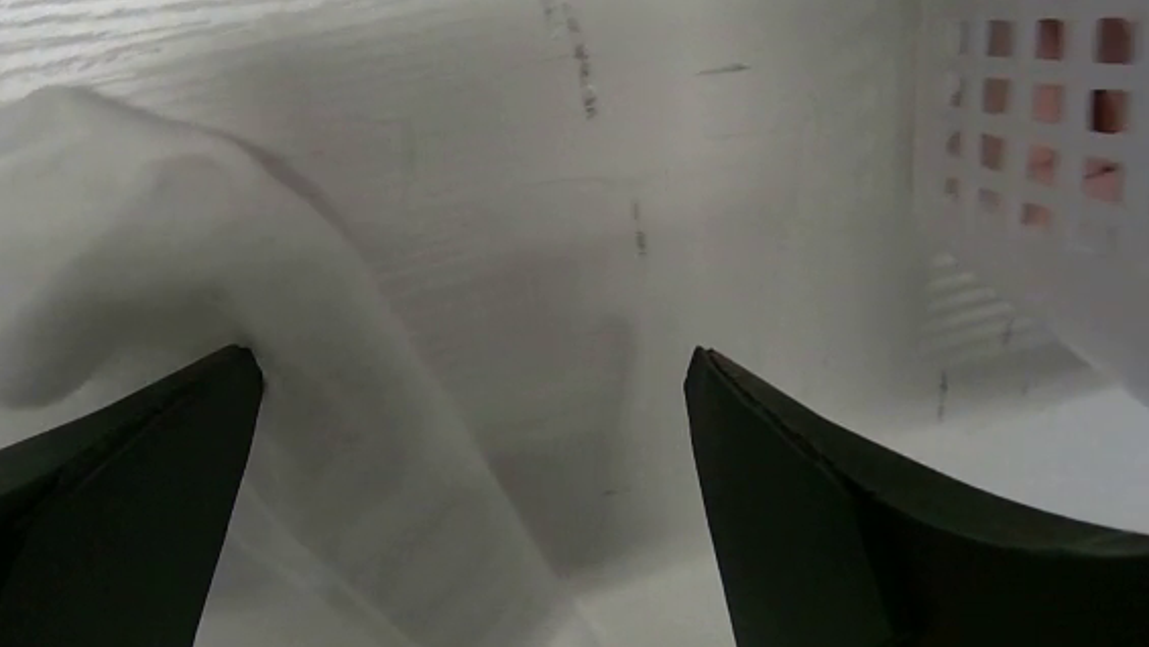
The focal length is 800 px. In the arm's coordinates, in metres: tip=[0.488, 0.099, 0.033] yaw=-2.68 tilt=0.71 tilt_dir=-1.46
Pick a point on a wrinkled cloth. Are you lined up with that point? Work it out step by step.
Wrinkled cloth: pixel (64, 247)
Where the gripper would land if lowered straight down: (452, 343)
Error right in the image: about -0.070 m
Error up in the image: about 0.024 m
Image right, in the arm's axes = (cos(yaw), sin(yaw)) = (cos(-2.68), sin(-2.68)) = (-0.895, -0.445)
Image up, in the arm's axes = (-sin(yaw), cos(yaw)) = (0.445, -0.895)
Move = error right * image right + error up * image up = -0.070 * (-0.895, -0.445) + 0.024 * (0.445, -0.895) = (0.073, 0.010) m
Goal = tip + move = (0.488, 0.099) + (0.073, 0.010) = (0.561, 0.109) m
Distance to move = sqrt(0.073^2 + 0.010^2) = 0.074 m
Lined up (within 0.02 m)? 0.074 >= 0.02, so no
